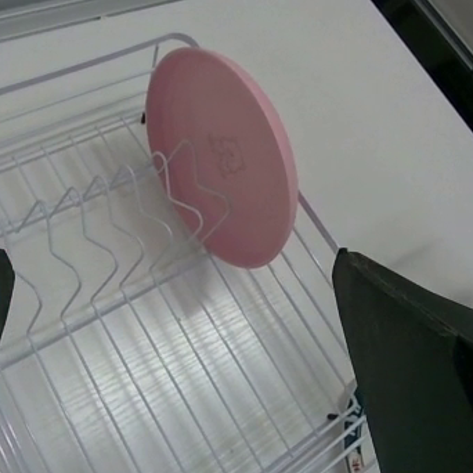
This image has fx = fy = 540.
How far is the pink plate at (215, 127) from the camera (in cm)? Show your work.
Actual span: about 18.9 cm
Edge pixels: (184, 48), (263, 265)
Span in pixels = sqrt((263 - 184)^2 + (265 - 48)^2) = 231 px
Depth = focal length * actual span / span in pixels = 540 * 18.9 / 231 = 44.2 cm
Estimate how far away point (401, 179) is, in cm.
66.5
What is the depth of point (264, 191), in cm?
41.8
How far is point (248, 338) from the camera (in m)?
0.53
